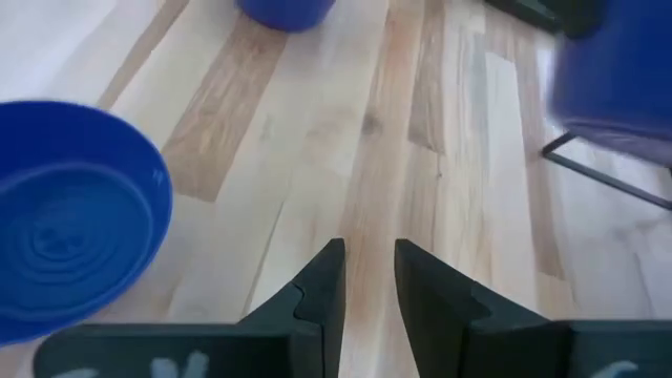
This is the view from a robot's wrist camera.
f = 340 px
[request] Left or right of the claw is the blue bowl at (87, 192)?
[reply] left
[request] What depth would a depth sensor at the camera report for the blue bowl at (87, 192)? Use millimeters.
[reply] about 200 mm
